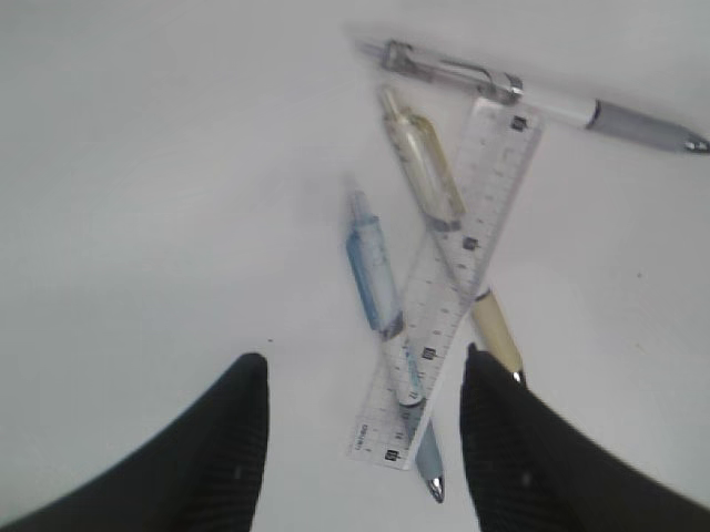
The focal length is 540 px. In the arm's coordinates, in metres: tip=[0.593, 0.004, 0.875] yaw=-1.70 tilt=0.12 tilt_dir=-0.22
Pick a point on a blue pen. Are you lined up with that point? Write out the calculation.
Blue pen: pixel (374, 273)
Going straight down, the gripper lands at: (359, 262)
Gap right in the image ≈ 0.006 m
Gap up in the image ≈ -0.005 m
Image right, in the arm's axes = (cos(yaw), sin(yaw)) = (cos(-1.70), sin(-1.70)) = (-0.129, -0.992)
Image up, in the arm's axes = (-sin(yaw), cos(yaw)) = (0.992, -0.129)
Move = gap right × image right + gap up × image up = 0.006 × (-0.129, -0.992) + (-0.005) × (0.992, -0.129) = (-0.006, -0.005) m
Goal = tip + move = (0.593, 0.004) + (-0.006, -0.005) = (0.587, -0.001) m
Length of the move = √((-0.006)² + (-0.005)²) = 0.008 m
Lined up (within 0.02 m)? 0.008 < 0.02, so yes
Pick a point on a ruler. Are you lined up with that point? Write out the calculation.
Ruler: pixel (455, 288)
Going straight down, the gripper lands at: (359, 262)
Gap right in the image ≈ 0.040 m
Gap up in the image ≈ -0.013 m
Image right, in the arm's axes = (cos(yaw), sin(yaw)) = (cos(-1.70), sin(-1.70)) = (-0.129, -0.992)
Image up, in the arm's axes = (-sin(yaw), cos(yaw)) = (0.992, -0.129)
Move = gap right × image right + gap up × image up = 0.040 × (-0.129, -0.992) + (-0.013) × (0.992, -0.129) = (-0.018, -0.038) m
Goal = tip + move = (0.593, 0.004) + (-0.018, -0.038) = (0.575, -0.034) m
Length of the move = √((-0.018)² + (-0.038)²) = 0.042 m
Lined up (within 0.02 m)? 0.042 ≥ 0.02, so no
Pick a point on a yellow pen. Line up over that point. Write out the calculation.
Yellow pen: pixel (425, 166)
Going straight down, the gripper lands at: (359, 262)
Gap right in the image ≈ 0.025 m
Gap up in the image ≈ 0.039 m
Image right, in the arm's axes = (cos(yaw), sin(yaw)) = (cos(-1.70), sin(-1.70)) = (-0.129, -0.992)
Image up, in the arm's axes = (-sin(yaw), cos(yaw)) = (0.992, -0.129)
Move = gap right × image right + gap up × image up = 0.025 × (-0.129, -0.992) + 0.039 × (0.992, -0.129) = (0.035, -0.030) m
Goal = tip + move = (0.593, 0.004) + (0.035, -0.030) = (0.628, -0.026) m
Length of the move = √(0.035² + (-0.030)²) = 0.046 m
Lined up to begin with (within 0.02 m)? 0.046 ≥ 0.02, so no
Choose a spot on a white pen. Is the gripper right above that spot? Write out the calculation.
White pen: pixel (534, 95)
Going straight down, the gripper lands at: (359, 262)
Gap right in the image ≈ 0.066 m
Gap up in the image ≈ 0.065 m
Image right, in the arm's axes = (cos(yaw), sin(yaw)) = (cos(-1.70), sin(-1.70)) = (-0.129, -0.992)
Image up, in the arm's axes = (-sin(yaw), cos(yaw)) = (0.992, -0.129)
Move = gap right × image right + gap up × image up = 0.066 × (-0.129, -0.992) + 0.065 × (0.992, -0.129) = (0.056, -0.074) m
Goal = tip + move = (0.593, 0.004) + (0.056, -0.074) = (0.649, -0.070) m
Length of the move = √(0.056² + (-0.074)²) = 0.093 m
Lined up (within 0.02 m)? 0.093 ≥ 0.02, so no
